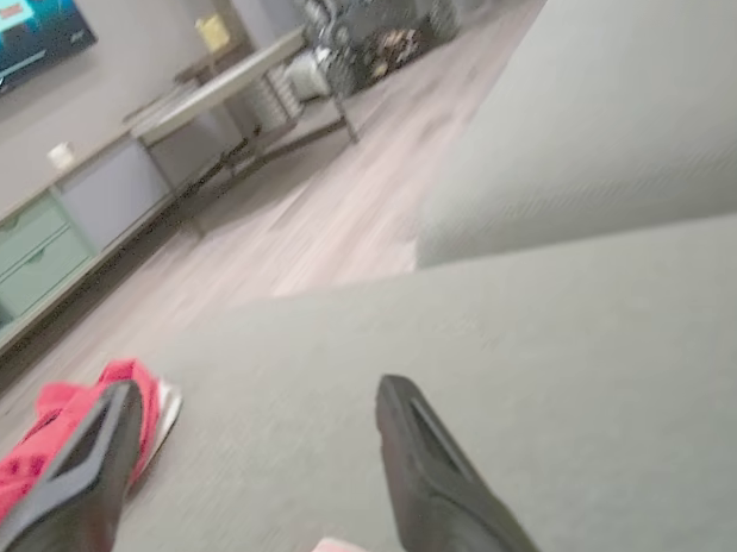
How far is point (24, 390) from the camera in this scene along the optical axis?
1822 mm

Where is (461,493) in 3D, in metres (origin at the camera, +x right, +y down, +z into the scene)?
(0.013, 0.030, 0.083)

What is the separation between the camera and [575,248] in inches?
15.36

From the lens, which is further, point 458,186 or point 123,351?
point 123,351

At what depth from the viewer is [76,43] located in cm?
267.0

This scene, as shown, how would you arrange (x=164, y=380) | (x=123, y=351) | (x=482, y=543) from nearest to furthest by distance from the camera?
(x=482, y=543) → (x=164, y=380) → (x=123, y=351)

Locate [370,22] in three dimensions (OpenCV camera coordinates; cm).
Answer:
(-0.7, -132.1, 331.1)

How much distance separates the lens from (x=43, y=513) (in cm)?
6.8

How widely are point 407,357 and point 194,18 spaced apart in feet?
11.735

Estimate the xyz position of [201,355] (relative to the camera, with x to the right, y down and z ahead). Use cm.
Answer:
(-14.6, 6.9, 49.9)

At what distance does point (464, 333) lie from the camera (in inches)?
13.73

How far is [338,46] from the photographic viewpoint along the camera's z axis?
3.318 metres

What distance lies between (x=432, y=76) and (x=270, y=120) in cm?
98.1

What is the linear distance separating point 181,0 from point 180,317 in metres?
2.393

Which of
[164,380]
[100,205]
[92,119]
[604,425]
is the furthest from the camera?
[92,119]

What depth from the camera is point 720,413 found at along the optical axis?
0.759 feet

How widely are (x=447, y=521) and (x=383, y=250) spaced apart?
4.522 ft

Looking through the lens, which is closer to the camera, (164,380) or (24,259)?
(164,380)

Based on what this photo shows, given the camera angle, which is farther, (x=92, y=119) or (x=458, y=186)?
(x=92, y=119)

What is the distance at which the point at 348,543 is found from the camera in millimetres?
245

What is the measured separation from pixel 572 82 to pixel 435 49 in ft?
9.102

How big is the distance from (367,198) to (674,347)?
1570 mm

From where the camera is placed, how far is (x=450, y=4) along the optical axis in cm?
332.3
